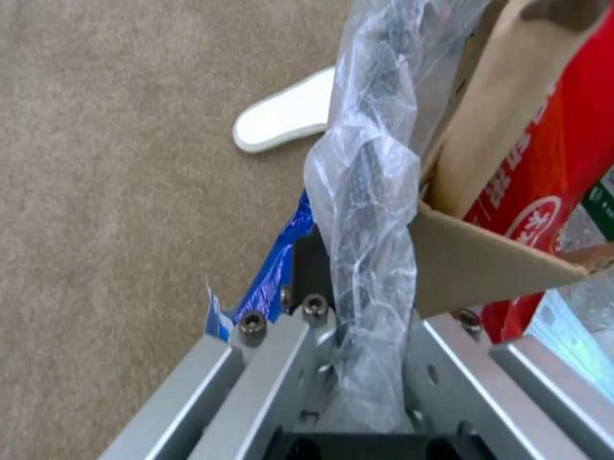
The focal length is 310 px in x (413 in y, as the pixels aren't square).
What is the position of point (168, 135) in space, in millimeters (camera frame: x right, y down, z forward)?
(-210, -111, 474)

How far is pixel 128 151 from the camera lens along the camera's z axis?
457mm

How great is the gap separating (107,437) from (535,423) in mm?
411

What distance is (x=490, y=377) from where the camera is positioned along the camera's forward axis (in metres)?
0.070

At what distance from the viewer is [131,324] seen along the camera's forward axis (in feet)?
1.251

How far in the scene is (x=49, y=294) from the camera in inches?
14.98

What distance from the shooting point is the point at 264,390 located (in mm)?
70

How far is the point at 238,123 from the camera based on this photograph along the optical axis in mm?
479

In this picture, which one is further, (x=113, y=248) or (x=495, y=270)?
(x=113, y=248)

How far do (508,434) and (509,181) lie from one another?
9.5 centimetres

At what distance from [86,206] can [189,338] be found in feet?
0.670

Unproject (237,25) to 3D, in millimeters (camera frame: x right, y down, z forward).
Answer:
(-125, -283, 567)

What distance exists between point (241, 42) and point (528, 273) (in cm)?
55.2

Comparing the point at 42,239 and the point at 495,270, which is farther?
the point at 42,239

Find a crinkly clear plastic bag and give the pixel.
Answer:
(371, 211)

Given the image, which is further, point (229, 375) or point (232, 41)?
point (232, 41)

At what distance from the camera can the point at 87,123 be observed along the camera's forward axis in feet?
1.522

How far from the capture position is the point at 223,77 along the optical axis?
0.523 m
